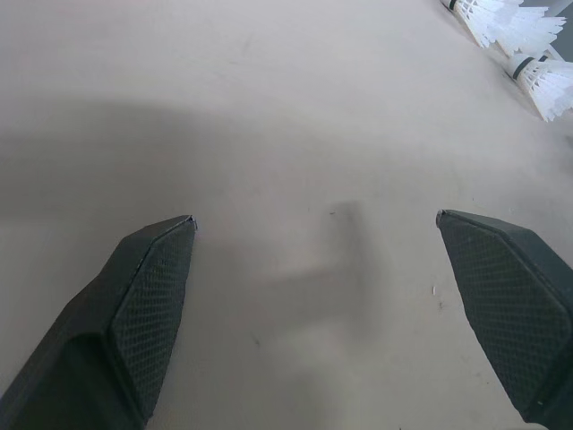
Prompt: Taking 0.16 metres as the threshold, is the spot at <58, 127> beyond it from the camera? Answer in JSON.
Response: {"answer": false}

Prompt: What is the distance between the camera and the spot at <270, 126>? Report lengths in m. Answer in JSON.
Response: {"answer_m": 0.146}

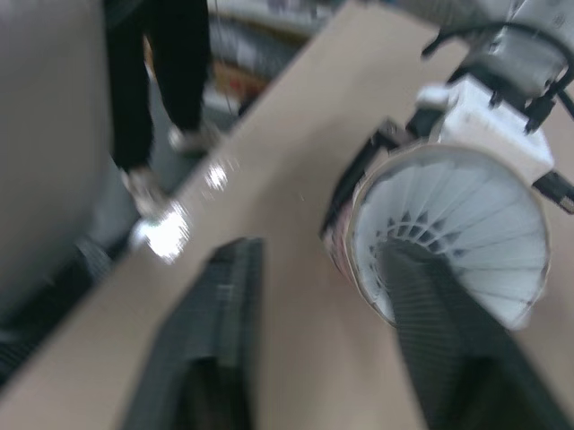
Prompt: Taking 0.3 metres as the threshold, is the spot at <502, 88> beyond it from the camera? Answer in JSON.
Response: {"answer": false}

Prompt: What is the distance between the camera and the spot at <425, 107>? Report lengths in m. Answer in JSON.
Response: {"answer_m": 0.188}

